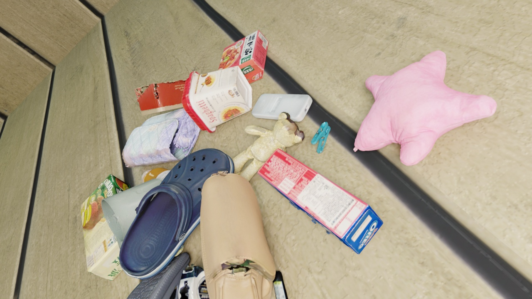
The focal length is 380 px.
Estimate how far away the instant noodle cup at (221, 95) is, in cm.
83.2
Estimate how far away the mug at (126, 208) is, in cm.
70.8
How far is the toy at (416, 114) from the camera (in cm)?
53.4
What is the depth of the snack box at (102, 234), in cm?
85.2
